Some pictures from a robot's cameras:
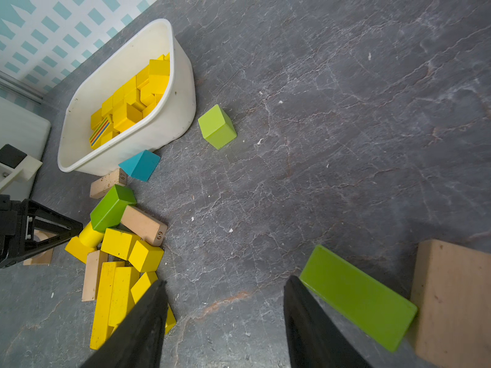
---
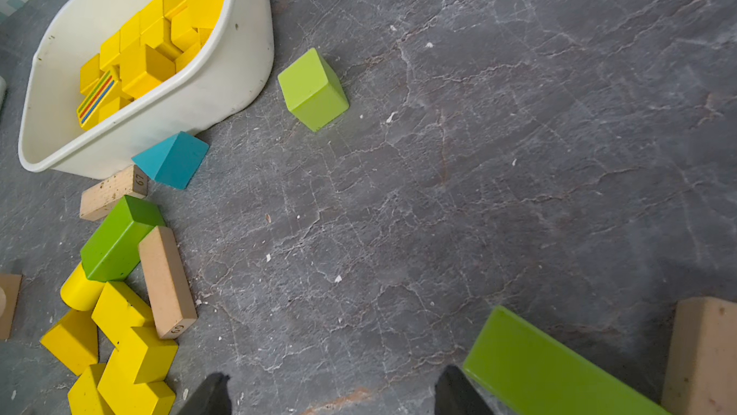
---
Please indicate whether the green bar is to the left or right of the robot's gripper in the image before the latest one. Right.
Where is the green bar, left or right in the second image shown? Left.
